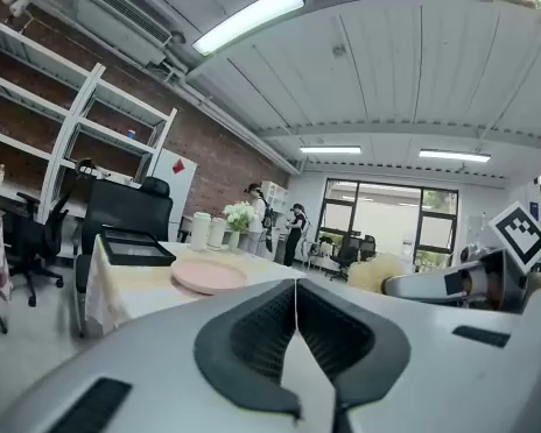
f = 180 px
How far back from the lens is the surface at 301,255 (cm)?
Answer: About 423.2cm from the camera.
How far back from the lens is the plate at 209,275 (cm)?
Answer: About 61.2cm from the camera.
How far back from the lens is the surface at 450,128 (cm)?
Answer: About 156.7cm from the camera.
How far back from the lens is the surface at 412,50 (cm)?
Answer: About 91.5cm from the camera.
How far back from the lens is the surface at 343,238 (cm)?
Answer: About 418.6cm from the camera.
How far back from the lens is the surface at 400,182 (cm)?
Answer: About 366.8cm from the camera.
